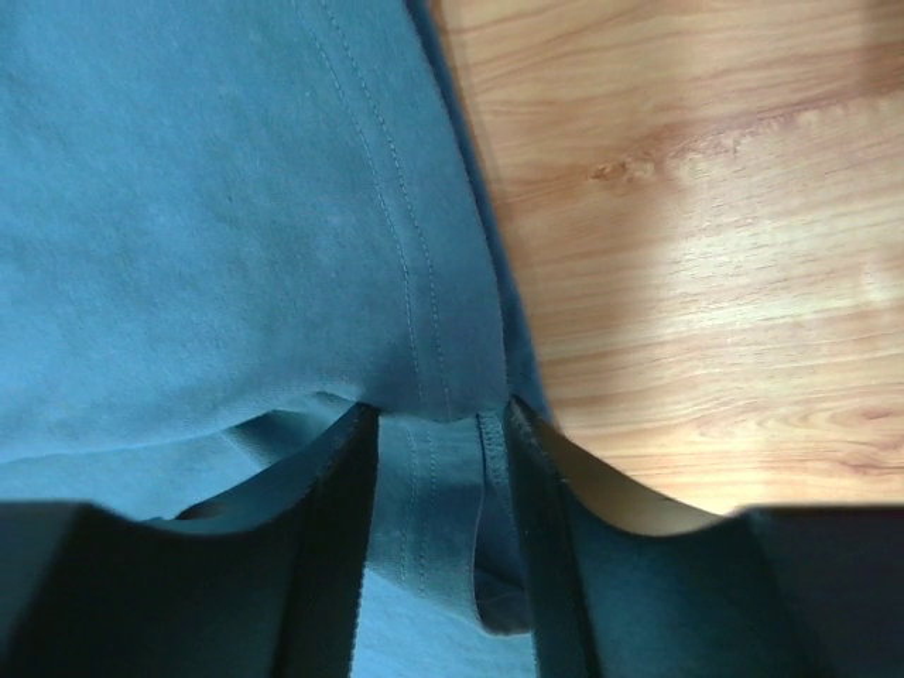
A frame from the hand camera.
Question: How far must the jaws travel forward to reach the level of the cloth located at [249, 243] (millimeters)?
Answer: Approx. 26 mm.

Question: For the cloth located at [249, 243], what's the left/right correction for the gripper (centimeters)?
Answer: Estimate: 4.9 cm to the left.

